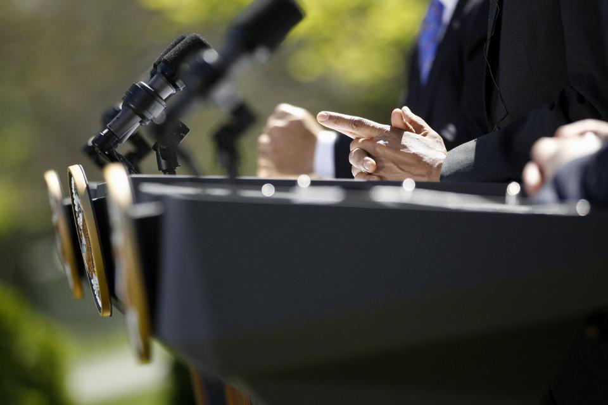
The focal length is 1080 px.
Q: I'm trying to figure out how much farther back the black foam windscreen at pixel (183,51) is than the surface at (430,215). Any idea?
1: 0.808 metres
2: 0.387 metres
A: 2
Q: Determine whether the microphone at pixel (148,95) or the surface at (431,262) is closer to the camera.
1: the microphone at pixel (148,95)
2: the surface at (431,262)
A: 2
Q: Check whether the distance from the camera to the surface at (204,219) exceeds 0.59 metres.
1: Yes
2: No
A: 1
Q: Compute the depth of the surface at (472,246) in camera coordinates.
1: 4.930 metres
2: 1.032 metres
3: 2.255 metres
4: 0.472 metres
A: 2
